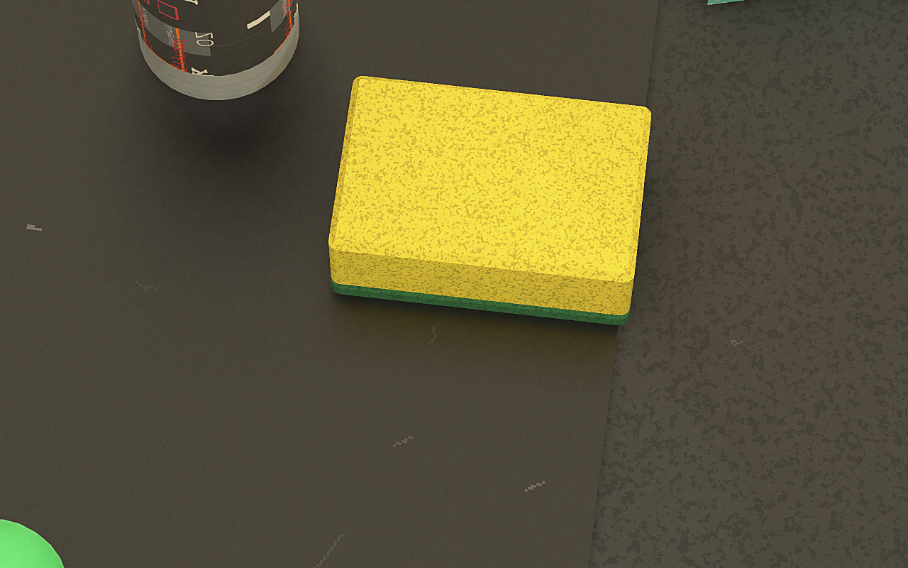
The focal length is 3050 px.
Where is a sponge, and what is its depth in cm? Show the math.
Pixel: (489, 200)
Edges: (337, 183), (640, 216)
Apparent size = sqrt((640 - 337)^2 + (216 - 183)^2) = 305 px
True size ≈ 8.6 cm
Depth = focal length * true size / apparent size = 3050 * 8.6 / 305 = 86.0 cm
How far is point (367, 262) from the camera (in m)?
0.864
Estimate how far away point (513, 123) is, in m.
0.874
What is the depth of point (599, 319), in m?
0.879
